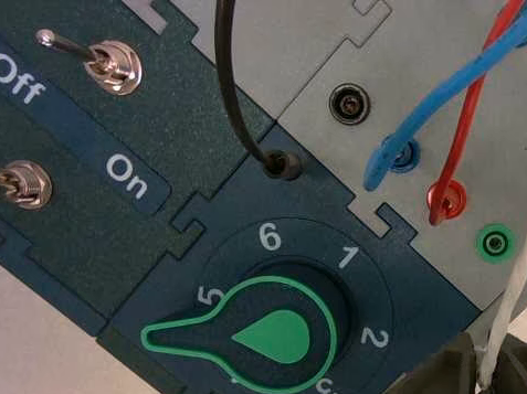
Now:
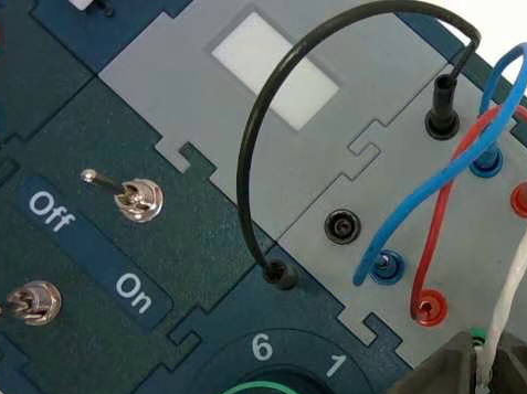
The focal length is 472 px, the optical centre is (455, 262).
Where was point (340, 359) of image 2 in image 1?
[353, 250]
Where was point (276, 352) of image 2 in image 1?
[285, 242]
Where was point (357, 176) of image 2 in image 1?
[364, 41]
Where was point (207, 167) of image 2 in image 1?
[187, 27]
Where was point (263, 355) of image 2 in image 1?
[271, 245]
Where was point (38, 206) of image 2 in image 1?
[0, 73]
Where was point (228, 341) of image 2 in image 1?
[234, 230]
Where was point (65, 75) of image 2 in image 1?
out of view
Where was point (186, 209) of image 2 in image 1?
[169, 79]
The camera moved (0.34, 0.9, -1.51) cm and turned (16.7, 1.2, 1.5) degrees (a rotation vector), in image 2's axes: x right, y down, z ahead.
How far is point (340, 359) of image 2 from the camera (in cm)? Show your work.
Match in image 1: (353, 250)
Lens distortion: small
With the camera's turn undone = (353, 250) rotated by (-16.7, -1.2, -1.5) degrees = (340, 394)
Shift in y = 394 - 359 = 35 px
Pixels from centre = 394 - 262 = 132 px
Depth = (focal length · move down - pixels from centre · move ahead) / shift = (472 · 0.9 - 132 · (-1.51)) / 35 = (424.8 - (-199.32)) / 35 = 624.12 / 35 = 17.8 cm
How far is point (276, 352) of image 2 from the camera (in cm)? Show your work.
Match in image 1: (285, 242)
Lens distortion: small
With the camera's turn undone = (285, 242) rotated by (-16.7, -1.2, -1.5) degrees = (269, 387)
Shift in y = 387 - 352 = 35 px
Pixels from centre = 387 - 262 = 125 px
Depth = (focal length · move down - pixels from centre · move ahead) / shift = (472 · 0.9 - 125 · (-1.51)) / 35 = (424.8 - (-188.75)) / 35 = 613.55 / 35 = 17.5 cm
